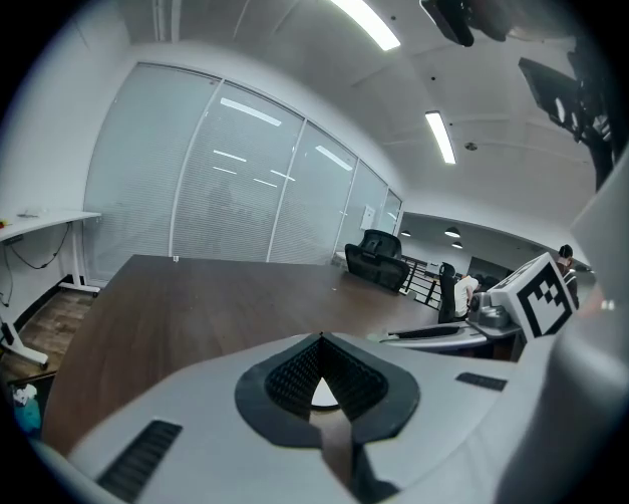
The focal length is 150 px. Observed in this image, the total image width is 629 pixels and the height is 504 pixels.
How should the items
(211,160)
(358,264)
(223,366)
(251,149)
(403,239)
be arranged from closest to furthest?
(223,366), (358,264), (211,160), (251,149), (403,239)

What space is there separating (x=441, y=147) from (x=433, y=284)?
2.38 m

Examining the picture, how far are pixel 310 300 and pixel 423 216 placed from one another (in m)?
3.91

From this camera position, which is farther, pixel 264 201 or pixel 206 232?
pixel 264 201

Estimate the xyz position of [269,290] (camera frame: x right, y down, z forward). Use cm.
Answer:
(-15.0, 12.8, 48.4)

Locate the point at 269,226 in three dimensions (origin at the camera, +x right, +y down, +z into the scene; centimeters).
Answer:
(-53.4, -30.4, 174.3)

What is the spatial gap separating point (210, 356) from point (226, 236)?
61.80 inches

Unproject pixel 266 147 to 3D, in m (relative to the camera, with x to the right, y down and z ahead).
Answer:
(-0.545, -1.180, 1.473)

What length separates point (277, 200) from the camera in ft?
5.63

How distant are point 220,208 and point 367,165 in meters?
2.36

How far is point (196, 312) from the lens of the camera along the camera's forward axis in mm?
269

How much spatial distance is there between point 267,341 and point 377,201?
10.022ft

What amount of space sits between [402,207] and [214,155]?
390.1 centimetres

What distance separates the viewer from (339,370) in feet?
0.26

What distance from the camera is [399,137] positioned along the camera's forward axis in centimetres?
254.7

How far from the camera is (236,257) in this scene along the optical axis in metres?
1.62

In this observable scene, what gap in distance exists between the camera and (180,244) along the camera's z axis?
1250mm

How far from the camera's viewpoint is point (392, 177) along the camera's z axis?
289.5 cm

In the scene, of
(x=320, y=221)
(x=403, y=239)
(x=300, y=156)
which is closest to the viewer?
(x=300, y=156)

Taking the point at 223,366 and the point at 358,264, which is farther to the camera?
the point at 358,264

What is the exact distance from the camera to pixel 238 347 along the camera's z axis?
0.739 feet

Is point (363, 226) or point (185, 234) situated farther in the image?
point (363, 226)

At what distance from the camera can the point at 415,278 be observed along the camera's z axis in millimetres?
3374
